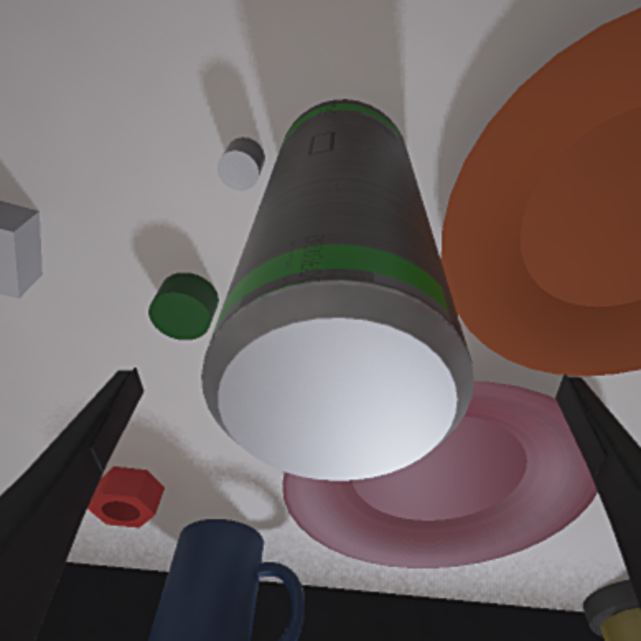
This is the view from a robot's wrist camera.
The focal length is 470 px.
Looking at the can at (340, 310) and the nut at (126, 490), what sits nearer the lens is the can.
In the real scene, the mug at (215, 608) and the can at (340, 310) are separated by 32.3 cm, point to point.
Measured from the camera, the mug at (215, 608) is 32.7 cm away.
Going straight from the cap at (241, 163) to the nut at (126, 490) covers 24.1 cm.
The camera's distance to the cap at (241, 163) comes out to 18.0 cm.
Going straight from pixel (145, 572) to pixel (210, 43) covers 63.5 cm.
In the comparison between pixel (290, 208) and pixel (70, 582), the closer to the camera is pixel (290, 208).
